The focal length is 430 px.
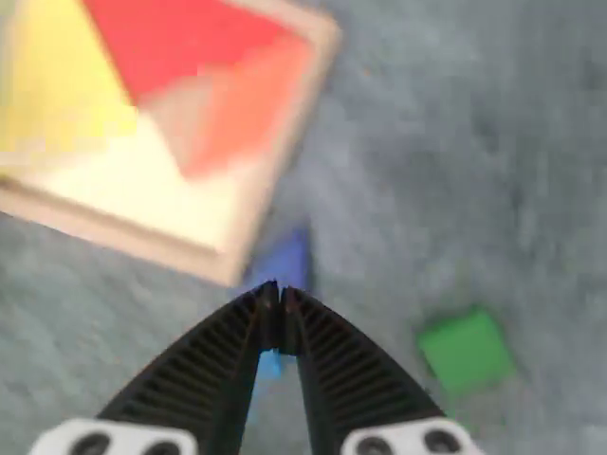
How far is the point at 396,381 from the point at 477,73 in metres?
0.138

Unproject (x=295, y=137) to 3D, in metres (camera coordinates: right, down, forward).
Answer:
(-0.001, -0.036, 0.183)

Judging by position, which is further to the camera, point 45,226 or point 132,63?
point 45,226

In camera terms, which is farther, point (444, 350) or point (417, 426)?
point (444, 350)

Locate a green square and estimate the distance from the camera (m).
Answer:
[467,349], 0.203 m

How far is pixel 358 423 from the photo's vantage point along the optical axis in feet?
0.261

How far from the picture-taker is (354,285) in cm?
20.1

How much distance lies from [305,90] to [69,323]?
0.499ft

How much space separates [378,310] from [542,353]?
3.32 inches

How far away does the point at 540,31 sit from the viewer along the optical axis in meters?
0.172

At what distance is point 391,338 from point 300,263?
0.061 meters

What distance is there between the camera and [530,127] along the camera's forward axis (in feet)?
0.596

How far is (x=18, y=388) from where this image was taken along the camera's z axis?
0.695ft

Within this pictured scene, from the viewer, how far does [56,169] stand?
0.182m

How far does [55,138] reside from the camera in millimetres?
174

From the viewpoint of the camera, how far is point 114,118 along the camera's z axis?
0.563ft

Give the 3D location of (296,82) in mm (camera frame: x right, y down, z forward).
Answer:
(-1, -54, 168)
